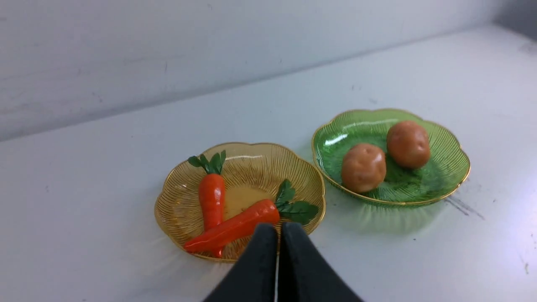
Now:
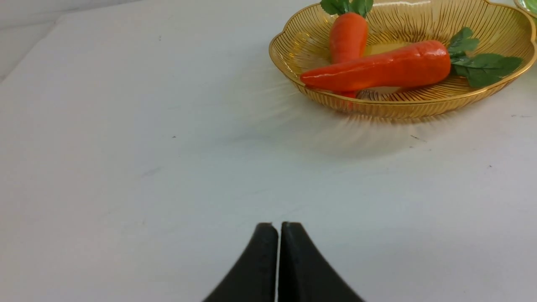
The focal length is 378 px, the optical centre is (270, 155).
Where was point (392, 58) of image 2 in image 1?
[242, 221]
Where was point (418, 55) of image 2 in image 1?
[257, 215]
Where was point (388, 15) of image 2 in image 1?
[237, 162]
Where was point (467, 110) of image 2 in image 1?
hidden
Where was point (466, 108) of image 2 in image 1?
hidden
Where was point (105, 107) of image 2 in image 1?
[11, 278]
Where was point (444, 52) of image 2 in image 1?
[274, 207]
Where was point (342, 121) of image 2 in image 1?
[215, 264]
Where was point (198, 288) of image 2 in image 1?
out of view
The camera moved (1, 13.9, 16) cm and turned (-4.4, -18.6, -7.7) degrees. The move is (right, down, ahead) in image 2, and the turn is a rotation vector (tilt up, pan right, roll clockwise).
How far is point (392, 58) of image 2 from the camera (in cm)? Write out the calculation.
Match in image 1: (242, 221)
Lens distortion: small
Corrected for the turn = (242, 221) rotated by (4.4, 18.6, 7.7) degrees = (359, 197)
Shift in y = 197 - 58 = 139 px
Pixels from centre = 197 - 155 = 42 px
Depth = (focal length × move down - pixels from centre × move ahead) / shift = (378 × 13.9 - 42 × 16) / 139 = (5254.2 - 672) / 139 = 4582.2 / 139 = 33.0 cm
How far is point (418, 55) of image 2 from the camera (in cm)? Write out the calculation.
Match in image 1: (257, 215)
Lens distortion: small
Corrected for the turn = (257, 215) rotated by (4.4, 18.6, 7.7) degrees = (376, 193)
Shift in y = 193 - 55 = 138 px
Pixels from centre = 193 - 155 = 38 px
Depth = (focal length × move down - pixels from centre × move ahead) / shift = (378 × 13.9 - 38 × 16) / 138 = (5254.2 - 608) / 138 = 4646.2 / 138 = 33.7 cm
